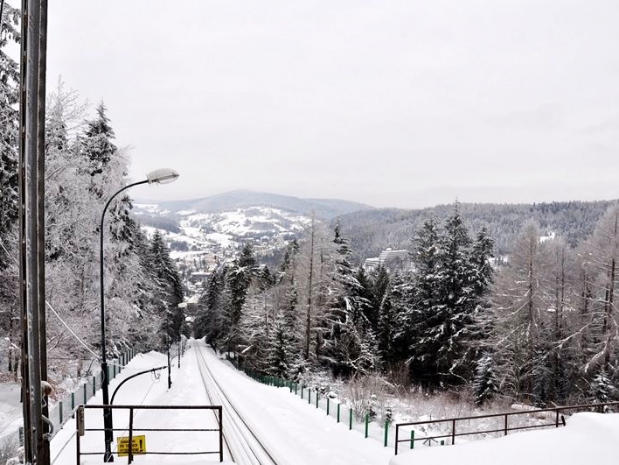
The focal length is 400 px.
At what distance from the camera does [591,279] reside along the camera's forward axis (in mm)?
30142

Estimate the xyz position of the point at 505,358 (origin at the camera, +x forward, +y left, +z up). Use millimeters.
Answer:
(28735, -13890, -8923)

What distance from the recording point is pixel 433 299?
119ft

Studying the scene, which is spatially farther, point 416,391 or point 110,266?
point 416,391

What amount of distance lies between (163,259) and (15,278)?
43.1 meters

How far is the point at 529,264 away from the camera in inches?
1111

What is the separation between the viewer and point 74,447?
1290cm

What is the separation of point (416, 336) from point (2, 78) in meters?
34.6

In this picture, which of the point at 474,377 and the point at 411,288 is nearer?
the point at 474,377

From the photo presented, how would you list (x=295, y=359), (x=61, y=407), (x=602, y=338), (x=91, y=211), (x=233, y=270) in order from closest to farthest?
(x=61, y=407)
(x=91, y=211)
(x=602, y=338)
(x=295, y=359)
(x=233, y=270)

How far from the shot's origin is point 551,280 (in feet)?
95.6

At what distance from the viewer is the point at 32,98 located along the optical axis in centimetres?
308

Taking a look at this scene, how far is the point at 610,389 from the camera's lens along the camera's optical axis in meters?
22.7

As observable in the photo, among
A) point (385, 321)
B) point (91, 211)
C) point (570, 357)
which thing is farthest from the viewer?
point (385, 321)

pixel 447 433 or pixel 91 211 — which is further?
pixel 91 211

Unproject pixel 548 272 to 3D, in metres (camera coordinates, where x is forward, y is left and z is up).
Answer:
(28.73, -16.89, -2.85)

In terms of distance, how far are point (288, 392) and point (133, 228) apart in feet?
55.9

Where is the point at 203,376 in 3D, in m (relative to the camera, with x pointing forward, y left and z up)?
(40.44, 10.75, -14.49)

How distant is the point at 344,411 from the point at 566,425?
11.2 meters

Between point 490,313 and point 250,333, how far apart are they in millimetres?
25665

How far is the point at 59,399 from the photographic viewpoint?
1783cm

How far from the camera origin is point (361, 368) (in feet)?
104

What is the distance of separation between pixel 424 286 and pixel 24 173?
122ft
